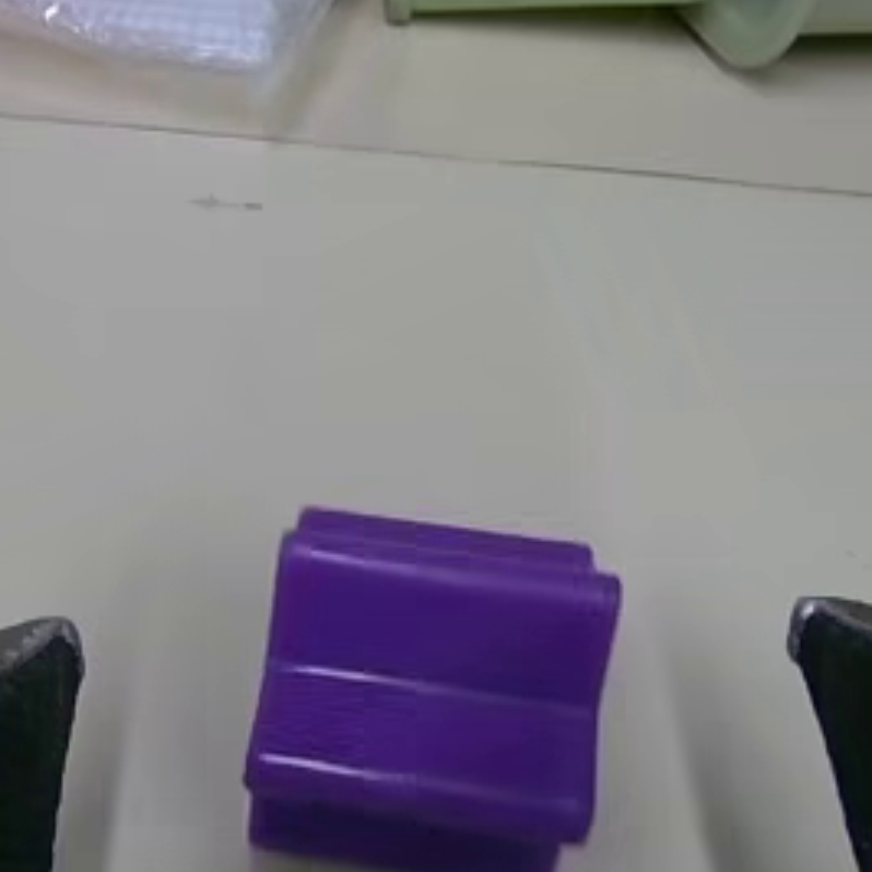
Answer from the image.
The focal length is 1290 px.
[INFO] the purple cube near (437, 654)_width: 3.0 cm
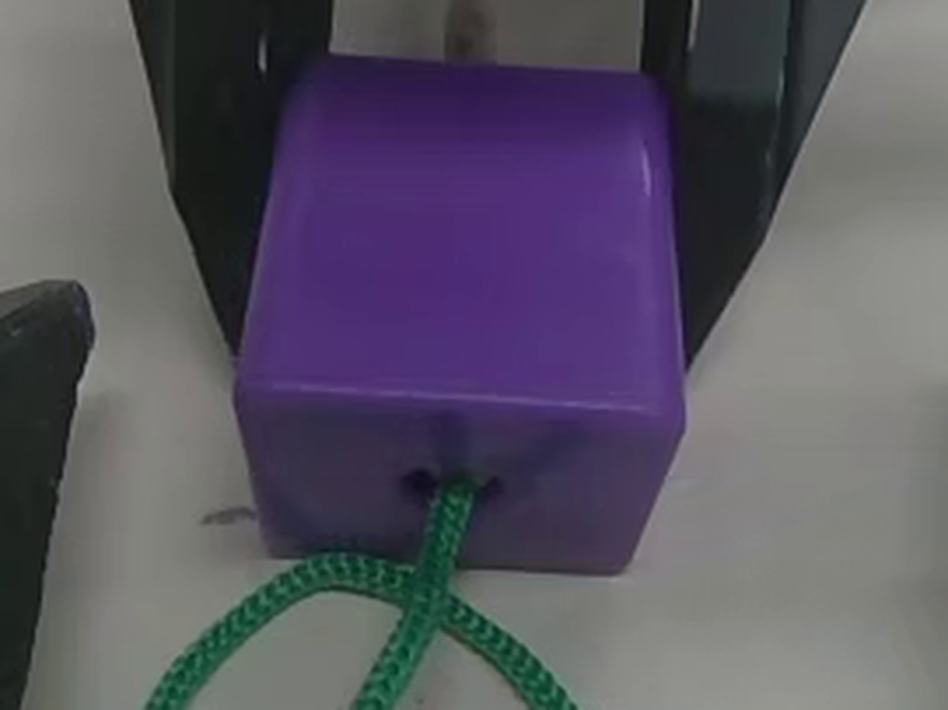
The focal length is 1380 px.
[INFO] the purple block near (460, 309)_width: 2.9 cm
